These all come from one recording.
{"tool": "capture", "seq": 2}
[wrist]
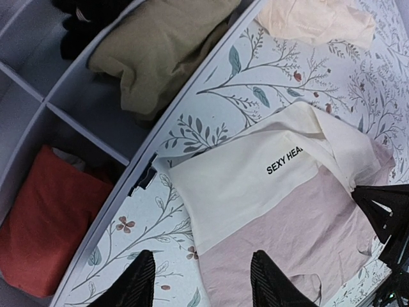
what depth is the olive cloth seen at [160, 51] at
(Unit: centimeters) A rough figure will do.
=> approximately 11 centimetres
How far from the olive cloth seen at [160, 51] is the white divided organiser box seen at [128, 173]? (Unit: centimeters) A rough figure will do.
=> approximately 7 centimetres
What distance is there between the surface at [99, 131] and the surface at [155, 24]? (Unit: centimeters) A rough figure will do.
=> approximately 8 centimetres
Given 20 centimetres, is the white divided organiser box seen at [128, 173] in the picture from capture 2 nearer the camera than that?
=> yes
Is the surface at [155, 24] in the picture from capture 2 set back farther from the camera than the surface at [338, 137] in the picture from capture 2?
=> no
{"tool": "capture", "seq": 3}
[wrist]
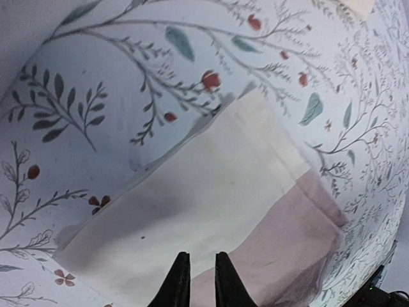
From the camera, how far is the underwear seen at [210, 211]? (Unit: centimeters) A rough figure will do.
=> approximately 13 centimetres
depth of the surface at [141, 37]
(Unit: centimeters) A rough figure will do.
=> approximately 10 centimetres
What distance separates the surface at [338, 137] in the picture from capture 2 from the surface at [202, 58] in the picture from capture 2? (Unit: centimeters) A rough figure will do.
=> approximately 19 centimetres
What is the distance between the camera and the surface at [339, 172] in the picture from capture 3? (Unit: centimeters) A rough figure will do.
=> approximately 18 centimetres
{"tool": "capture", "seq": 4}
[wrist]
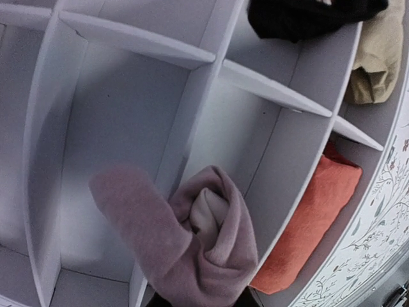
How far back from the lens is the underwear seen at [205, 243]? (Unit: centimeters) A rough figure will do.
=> approximately 7 centimetres
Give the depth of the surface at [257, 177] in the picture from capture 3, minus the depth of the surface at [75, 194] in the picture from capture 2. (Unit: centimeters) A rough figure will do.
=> 4 centimetres
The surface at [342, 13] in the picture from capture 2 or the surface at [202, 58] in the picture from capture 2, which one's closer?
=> the surface at [202, 58] in the picture from capture 2
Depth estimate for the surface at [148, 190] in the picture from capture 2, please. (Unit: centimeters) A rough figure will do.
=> approximately 16 centimetres
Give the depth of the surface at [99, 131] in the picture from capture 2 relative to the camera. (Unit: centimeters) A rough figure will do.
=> approximately 14 centimetres
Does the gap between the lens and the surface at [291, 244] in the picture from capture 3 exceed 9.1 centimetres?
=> yes
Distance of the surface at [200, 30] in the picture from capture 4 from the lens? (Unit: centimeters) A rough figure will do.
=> approximately 10 centimetres
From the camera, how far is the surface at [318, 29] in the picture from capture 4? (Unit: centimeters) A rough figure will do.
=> approximately 9 centimetres
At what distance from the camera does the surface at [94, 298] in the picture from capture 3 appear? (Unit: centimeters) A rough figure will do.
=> approximately 10 centimetres
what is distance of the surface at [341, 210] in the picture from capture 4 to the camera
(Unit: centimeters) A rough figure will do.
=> approximately 12 centimetres
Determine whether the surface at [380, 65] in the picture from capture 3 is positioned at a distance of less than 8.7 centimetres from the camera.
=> no
